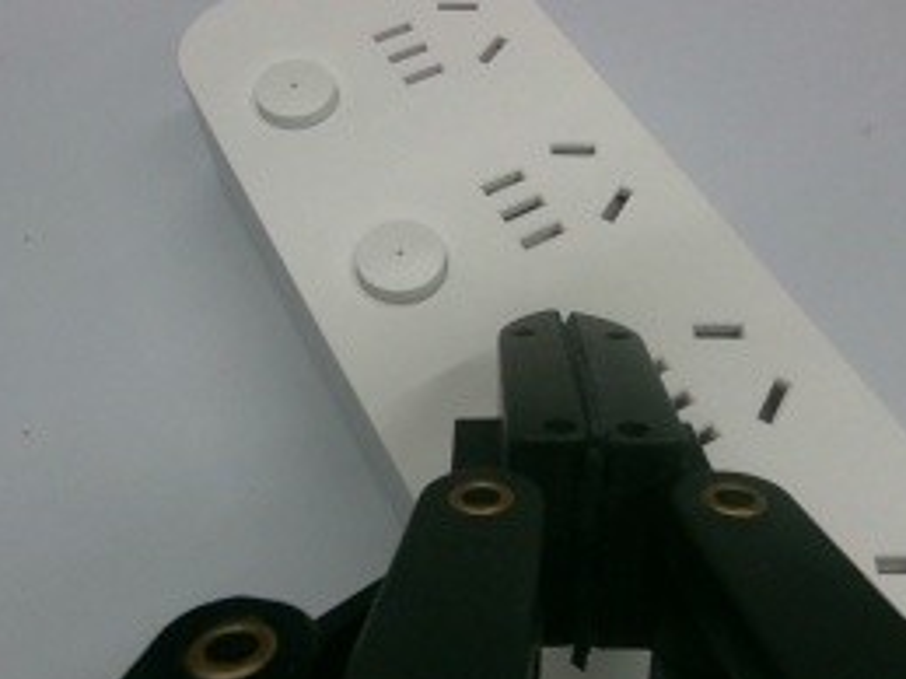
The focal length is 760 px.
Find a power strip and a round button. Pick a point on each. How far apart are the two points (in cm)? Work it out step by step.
Power strip: pixel (463, 194), depth ≈ 12.7 cm
Round button: pixel (400, 253), depth ≈ 11.9 cm
Offset in the image plane ≈ 1.5 cm
Depth offset = 12.7 − 11.9 = 0.8 cm
Total distance = √(offset in the image plane² + depth offset²) = √(1.5² + 0.8²) = 1.7 cm
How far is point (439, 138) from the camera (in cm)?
13.2
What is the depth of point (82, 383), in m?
0.145
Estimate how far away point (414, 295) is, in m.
0.117
